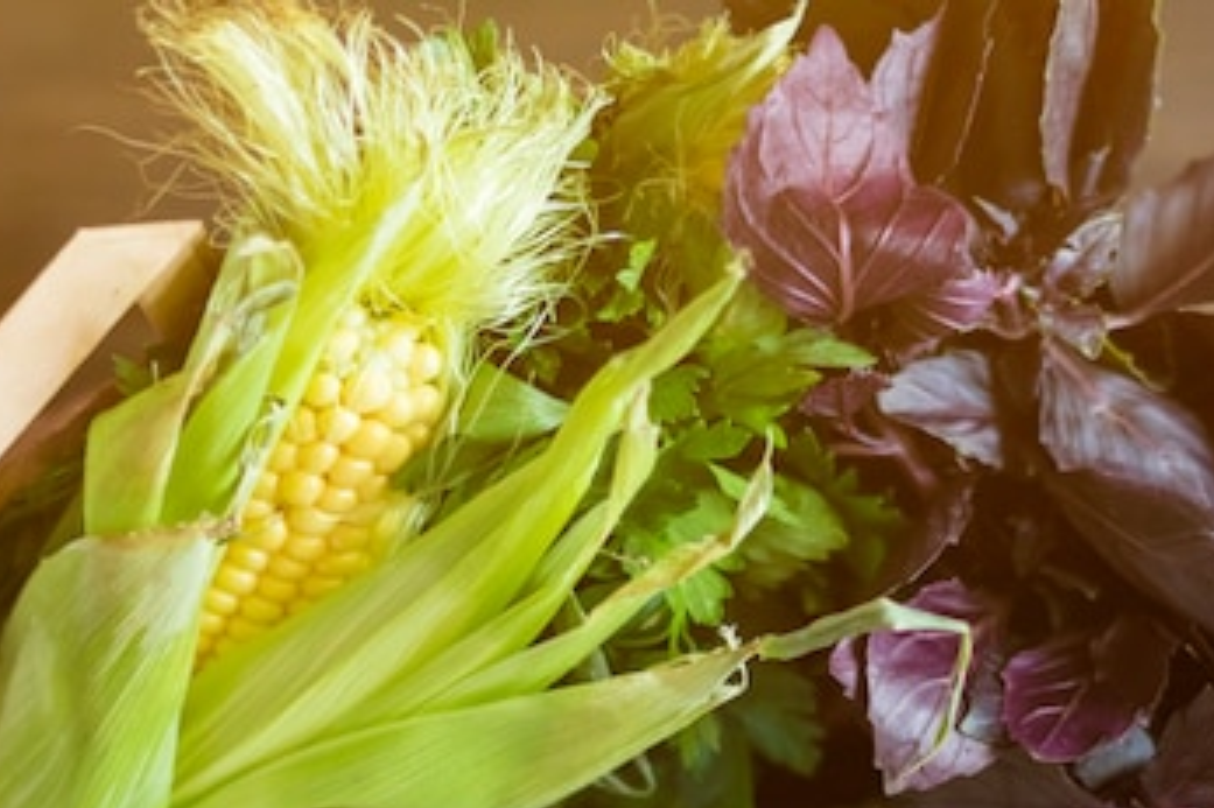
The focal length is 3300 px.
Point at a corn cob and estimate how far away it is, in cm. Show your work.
Pixel: (330, 477)
Endpoints: (208, 659), (421, 323)
Span in pixels = sqrt((421 - 208)^2 + (659 - 323)^2) = 398 px
True span ≈ 6.5 cm
Distance = focal length * true span / span in pixels = 3300 * 6.5 / 398 = 53.9 cm
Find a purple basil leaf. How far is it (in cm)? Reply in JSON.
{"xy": [1198, 533], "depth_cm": 53.6}
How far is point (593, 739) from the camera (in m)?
0.533
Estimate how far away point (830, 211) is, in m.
0.523
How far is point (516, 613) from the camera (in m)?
0.531
